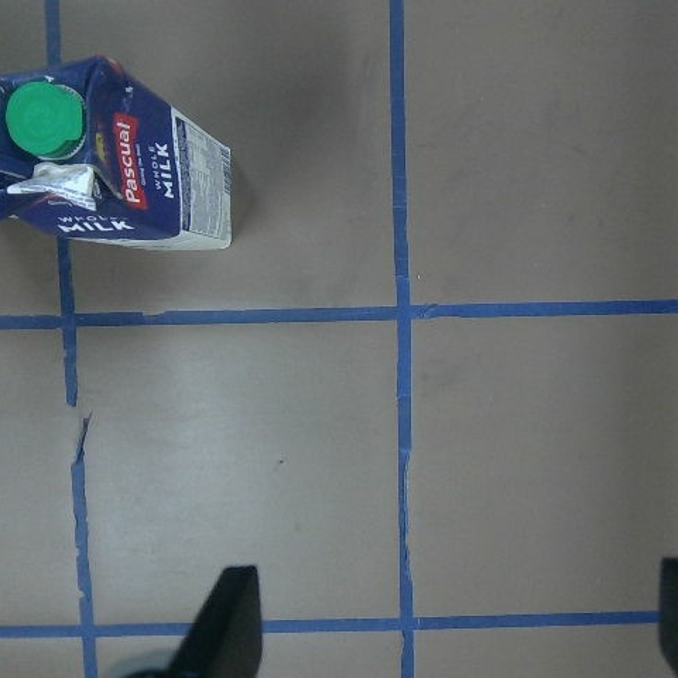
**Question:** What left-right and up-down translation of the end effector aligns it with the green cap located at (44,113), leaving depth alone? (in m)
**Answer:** 0.167 left / 0.143 up

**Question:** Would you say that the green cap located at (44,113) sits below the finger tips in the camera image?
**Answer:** no

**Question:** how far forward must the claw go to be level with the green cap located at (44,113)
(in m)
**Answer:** 0.132

